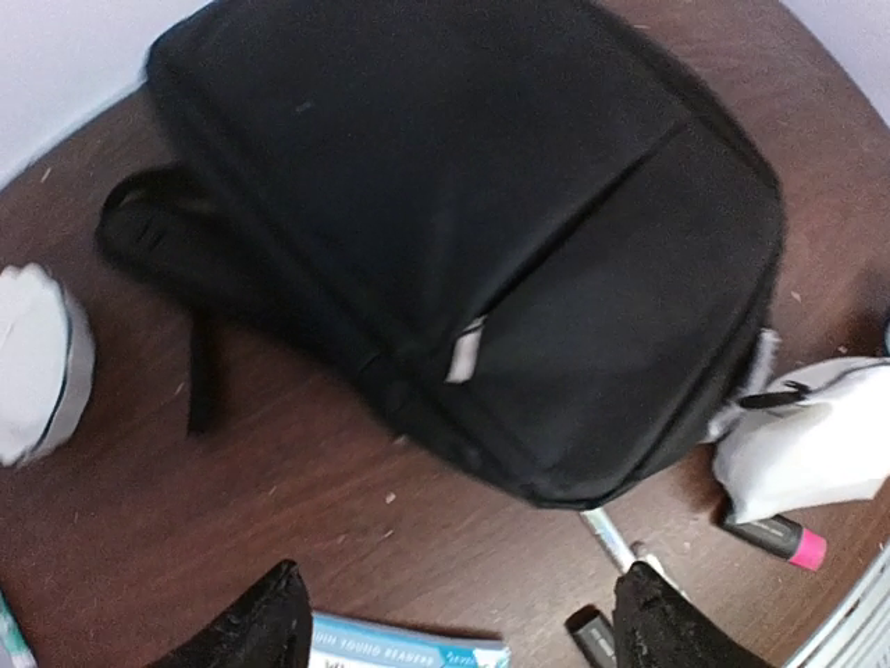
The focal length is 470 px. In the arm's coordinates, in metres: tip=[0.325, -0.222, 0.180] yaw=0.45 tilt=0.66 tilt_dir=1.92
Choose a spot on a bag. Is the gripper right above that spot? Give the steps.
Bag: pixel (487, 205)
Going straight down, the gripper lands at: (438, 509)
Offset right in the picture ≈ 0.022 m
Offset up in the picture ≈ 0.161 m
Picture right, in the arm's axes = (cos(yaw), sin(yaw)) = (cos(0.45), sin(0.45)) = (0.900, 0.435)
Picture up, in the arm's axes = (-sin(yaw), cos(yaw)) = (-0.435, 0.900)
Move = offset right × picture right + offset up × picture up = 0.022 × (0.900, 0.435) + 0.161 × (-0.435, 0.900) = (-0.050, 0.154) m
Target = tip + move = (0.325, -0.222) + (-0.050, 0.154) = (0.275, -0.068) m
Length of the move = √((-0.050)² + 0.154²) = 0.162 m
Lined up (within 0.02 m)? 0.162 ≥ 0.02, so no
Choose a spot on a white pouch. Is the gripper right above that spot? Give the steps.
White pouch: pixel (814, 451)
Going straight down, the gripper lands at: (438, 509)
Offset right in the picture ≈ 0.212 m
Offset up in the picture ≈ 0.022 m
Picture right, in the arm's axes = (cos(yaw), sin(yaw)) = (cos(0.45), sin(0.45)) = (0.900, 0.435)
Picture up, in the arm's axes = (-sin(yaw), cos(yaw)) = (-0.435, 0.900)
Move = offset right × picture right + offset up × picture up = 0.212 × (0.900, 0.435) + 0.022 × (-0.435, 0.900) = (0.181, 0.112) m
Target = tip + move = (0.325, -0.222) + (0.181, 0.112) = (0.506, -0.110) m
Length of the move = √(0.181² + 0.112²) = 0.213 m
Lined up (within 0.02 m)? 0.213 ≥ 0.02, so no
